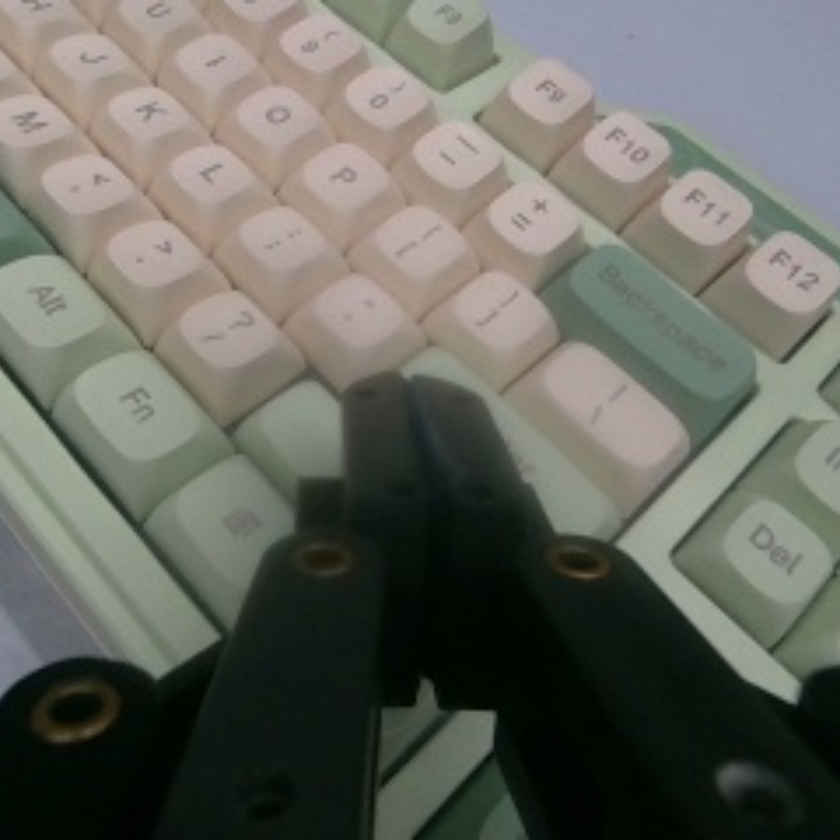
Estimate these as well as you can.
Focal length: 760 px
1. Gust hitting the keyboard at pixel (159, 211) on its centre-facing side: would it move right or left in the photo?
left
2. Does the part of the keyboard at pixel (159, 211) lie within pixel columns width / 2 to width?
no
